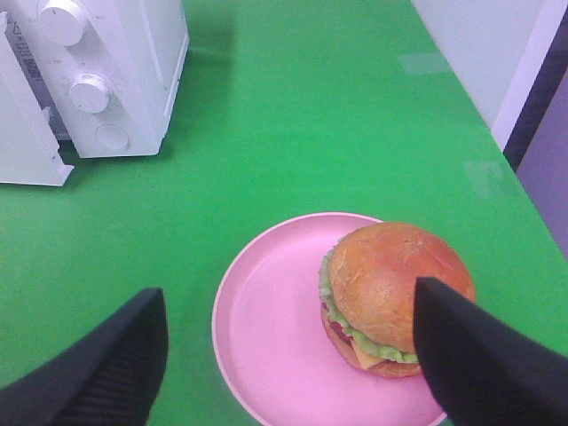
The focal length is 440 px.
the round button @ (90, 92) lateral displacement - 18.3 cm to the left
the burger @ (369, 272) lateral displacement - 6.4 cm to the right
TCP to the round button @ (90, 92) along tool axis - 34.7 cm
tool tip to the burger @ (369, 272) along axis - 17.4 cm
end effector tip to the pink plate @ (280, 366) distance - 26.8 cm
